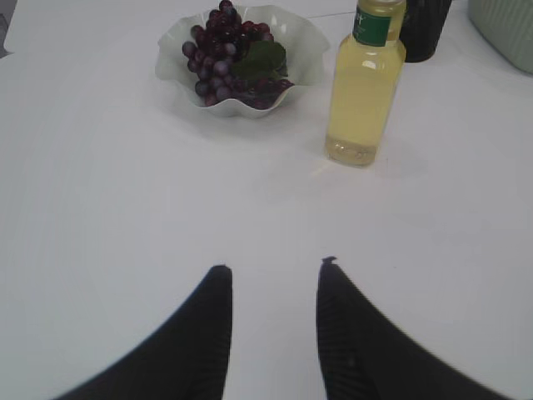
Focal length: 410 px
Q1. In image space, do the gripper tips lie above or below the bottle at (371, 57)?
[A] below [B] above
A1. A

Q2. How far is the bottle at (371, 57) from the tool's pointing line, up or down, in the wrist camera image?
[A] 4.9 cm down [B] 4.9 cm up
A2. B

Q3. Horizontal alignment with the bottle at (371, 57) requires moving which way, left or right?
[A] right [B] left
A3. A

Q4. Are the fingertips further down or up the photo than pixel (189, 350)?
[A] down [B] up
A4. B

